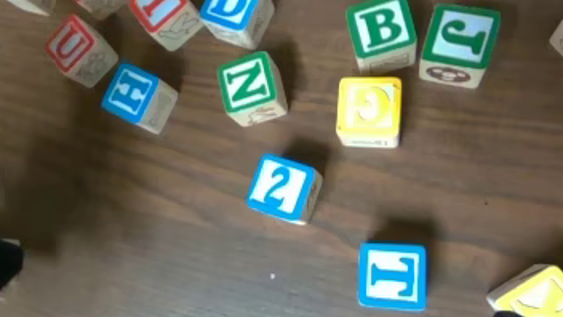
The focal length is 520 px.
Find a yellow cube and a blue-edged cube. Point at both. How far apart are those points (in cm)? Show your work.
Yellow cube: pixel (371, 95), depth ≈ 25.9 cm
Blue-edged cube: pixel (392, 263), depth ≈ 24.6 cm
Difference across the image ≈ 8.2 cm
Depth difference = 25.9 - 24.6 = 1.3 cm
Straight-line distance = sqrt(difference across the image^2 + depth difference^2) = sqrt(8.2^2 + 1.3^2) = 8.3 cm
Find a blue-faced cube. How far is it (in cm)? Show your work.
Position in the image: (285, 180)
Edge pixels: (253, 179), (315, 199)
Size in pixels = sqrt((315 - 253)^2 + (199 - 179)^2) = 65 px
True size ≈ 3.4 cm
Depth = focal length * true size / size in pixels = 520 * 3.4 / 65 = 27.2 cm
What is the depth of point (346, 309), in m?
0.279
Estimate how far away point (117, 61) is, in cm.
35.1
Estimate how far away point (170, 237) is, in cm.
32.1
